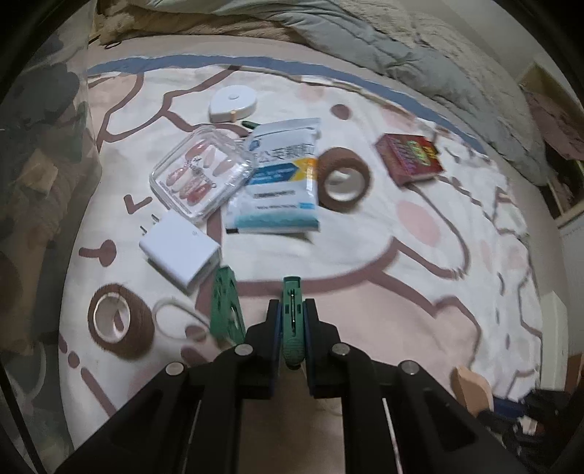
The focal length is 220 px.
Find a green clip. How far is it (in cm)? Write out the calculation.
Position in the image: (228, 325)
Edge pixels: (211, 309), (239, 303)
Span in the image = sqrt((239 - 211)^2 + (309 - 303)^2) = 29 px
Actual span: about 1.7 cm
Depth = focal length * actual span / span in the image = 220 * 1.7 / 29 = 12.9 cm
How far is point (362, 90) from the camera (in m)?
0.23
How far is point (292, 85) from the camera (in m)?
0.22
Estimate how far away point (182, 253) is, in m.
0.12
